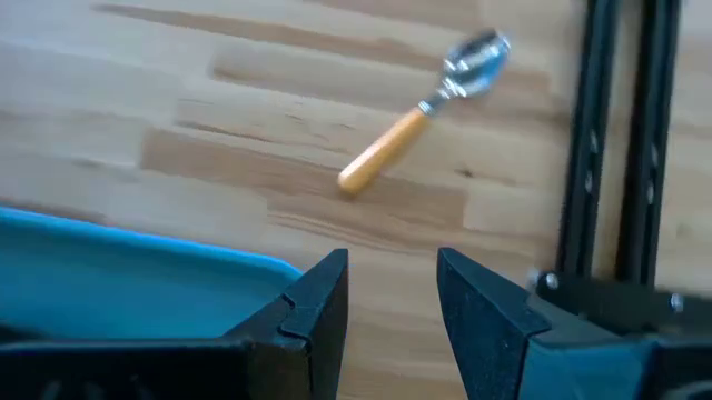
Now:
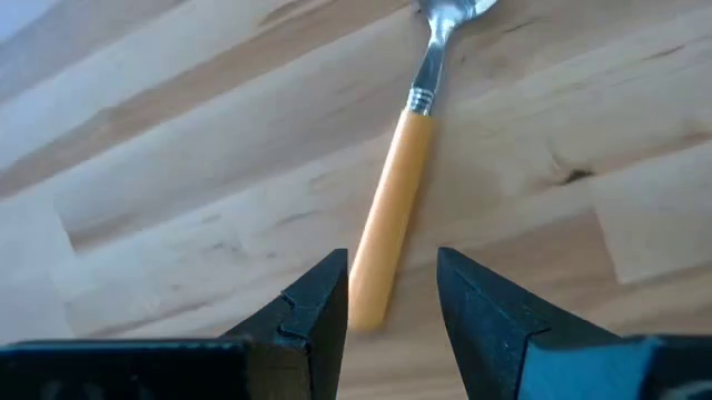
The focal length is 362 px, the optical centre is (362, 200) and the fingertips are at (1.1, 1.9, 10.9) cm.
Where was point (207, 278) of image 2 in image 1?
[279, 129]
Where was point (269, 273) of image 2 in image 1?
[313, 144]
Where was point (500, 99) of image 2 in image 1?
[454, 128]
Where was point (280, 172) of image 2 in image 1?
[348, 103]
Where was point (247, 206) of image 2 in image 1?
[323, 108]
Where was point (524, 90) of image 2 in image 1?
[465, 131]
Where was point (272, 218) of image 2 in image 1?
[331, 120]
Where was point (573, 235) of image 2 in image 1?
[453, 197]
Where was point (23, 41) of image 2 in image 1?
out of view
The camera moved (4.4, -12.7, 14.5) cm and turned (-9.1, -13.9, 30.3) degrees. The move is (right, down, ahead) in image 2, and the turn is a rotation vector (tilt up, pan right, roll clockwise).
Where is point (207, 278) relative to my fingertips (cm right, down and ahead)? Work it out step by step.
Same point in image 1: (279, 129)
Lens distortion: small
Corrected for the turn = (279, 129) rotated by (9.1, 13.9, -30.3) degrees = (324, 103)
Parallax in y = 103 - 278 = -175 px
Pixels from centre = 103 - 200 = -97 px
Depth = (focal length * move down - pixels from centre * move ahead) / parallax = (362 * (-12.7) - (-97) * 14.5) / (-175) = (-4597.4 - (-1406.5)) / (-175) = -3190.9 / (-175) = 18.2 cm
Right of the camera = (x - centre x) * depth / focal length = (207 - 362) * 18.2 / 362 = -7.8 cm
Down from the camera = (y - centre y) * depth / focal length = (278 - 200) * 18.2 / 362 = 3.9 cm
From the fingertips = (right, down, depth) - fingertips = (-7.8, 3.9, 18.2) - (1.1, 1.9, 10.9) = (-8.9, 2.0, 7.3) cm
Would the fingertips close on that exact spot? no
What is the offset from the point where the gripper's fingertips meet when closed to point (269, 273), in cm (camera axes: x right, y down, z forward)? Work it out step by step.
Same point in image 1: (313, 144)
Lens distortion: small
Corrected for the turn = (313, 144) rotated by (9.1, 13.9, -30.3) degrees = (360, 97)
Parallax in y = 97 - 273 = -176 px
Pixels from centre = 97 - 200 = -103 px
Depth = (focal length * move down - pixels from centre * move ahead) / parallax = (362 * (-12.7) - (-103) * 14.5) / (-176) = (-4597.4 - (-1493.5)) / (-176) = -3103.9 / (-176) = 17.6 cm
Right of the camera = (x - centre x) * depth / focal length = (269 - 362) * 17.6 / 362 = -4.5 cm
Down from the camera = (y - centre y) * depth / focal length = (273 - 200) * 17.6 / 362 = 3.5 cm
From the fingertips = (right, down, depth) - fingertips = (-4.5, 3.5, 17.6) - (1.1, 1.9, 10.9) = (-5.6, 1.6, 6.7) cm
Would the fingertips close on that exact spot? no
